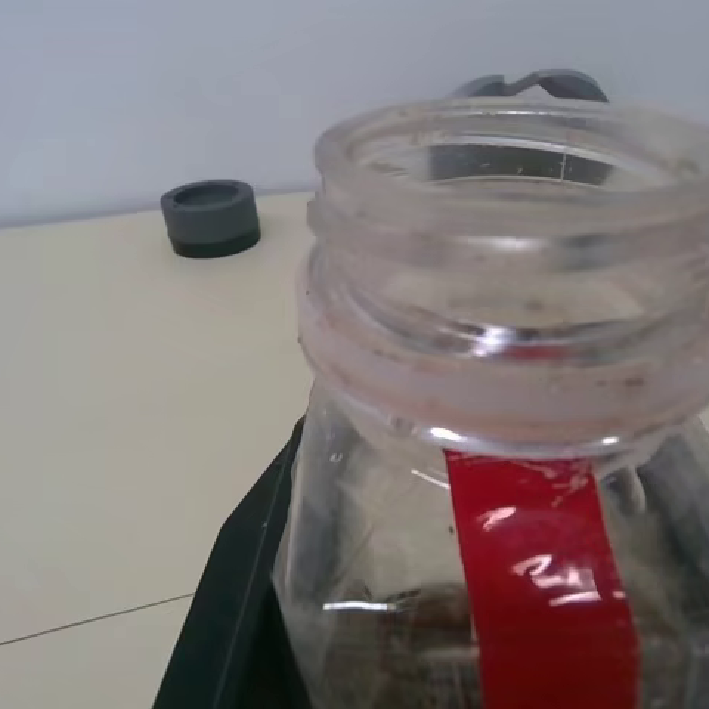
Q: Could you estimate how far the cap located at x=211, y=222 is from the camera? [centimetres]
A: ~41.0 cm
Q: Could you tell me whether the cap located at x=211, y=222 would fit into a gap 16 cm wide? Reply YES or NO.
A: YES
